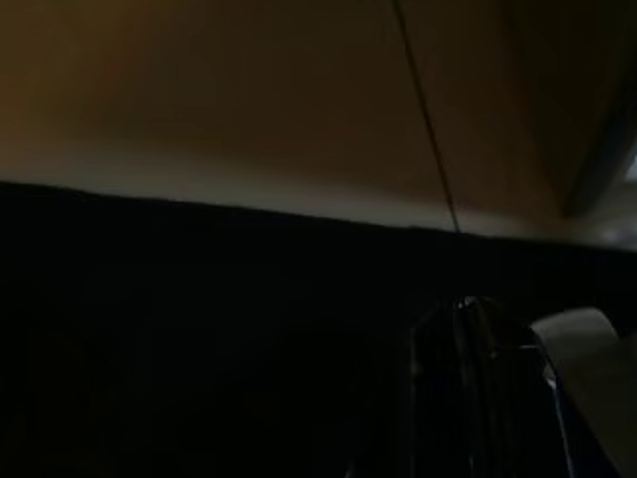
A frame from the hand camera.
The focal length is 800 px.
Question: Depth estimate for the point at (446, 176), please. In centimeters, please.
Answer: 59.9 centimeters.

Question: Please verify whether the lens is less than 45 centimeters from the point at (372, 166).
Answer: No.

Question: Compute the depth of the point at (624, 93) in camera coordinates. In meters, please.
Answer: 0.320 meters.

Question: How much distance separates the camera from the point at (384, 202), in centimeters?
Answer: 60.8 centimeters.

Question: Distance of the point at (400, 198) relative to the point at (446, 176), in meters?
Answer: 0.039 meters.

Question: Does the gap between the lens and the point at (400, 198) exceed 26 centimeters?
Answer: Yes.

